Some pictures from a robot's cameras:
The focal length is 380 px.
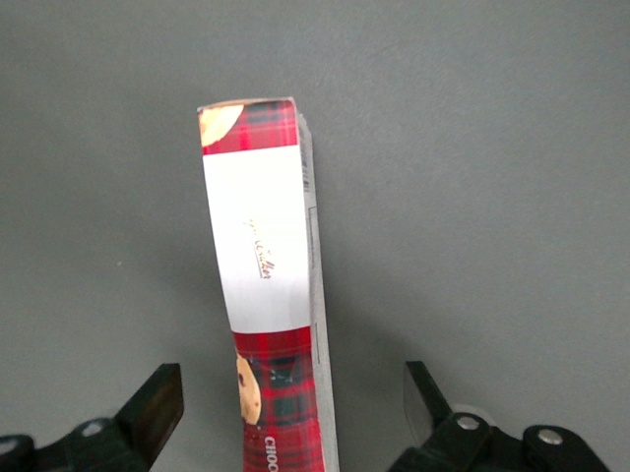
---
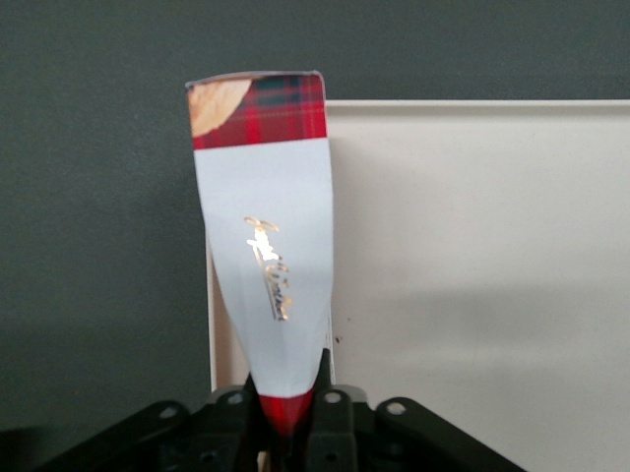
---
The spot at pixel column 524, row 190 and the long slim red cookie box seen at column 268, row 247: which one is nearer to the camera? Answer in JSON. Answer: {"answer": "long slim red cookie box seen at column 268, row 247"}
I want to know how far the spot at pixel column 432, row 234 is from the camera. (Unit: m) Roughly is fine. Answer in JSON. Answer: {"answer_m": 0.21}
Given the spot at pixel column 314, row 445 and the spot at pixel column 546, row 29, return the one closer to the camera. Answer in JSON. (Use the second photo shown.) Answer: {"answer": "spot at pixel column 314, row 445"}
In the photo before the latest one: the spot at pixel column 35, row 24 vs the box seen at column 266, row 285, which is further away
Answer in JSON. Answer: {"answer": "spot at pixel column 35, row 24"}
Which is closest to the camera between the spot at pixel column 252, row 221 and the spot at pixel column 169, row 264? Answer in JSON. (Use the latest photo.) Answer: {"answer": "spot at pixel column 252, row 221"}
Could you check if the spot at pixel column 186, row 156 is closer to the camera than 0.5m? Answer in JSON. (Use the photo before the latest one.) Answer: {"answer": true}
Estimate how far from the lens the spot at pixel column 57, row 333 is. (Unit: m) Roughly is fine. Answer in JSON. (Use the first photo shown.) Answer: {"answer_m": 0.26}
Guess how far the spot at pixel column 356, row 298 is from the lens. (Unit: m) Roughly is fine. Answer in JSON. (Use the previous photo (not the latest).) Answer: {"answer_m": 0.24}
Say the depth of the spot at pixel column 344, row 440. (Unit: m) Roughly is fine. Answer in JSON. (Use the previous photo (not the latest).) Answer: {"answer_m": 0.25}
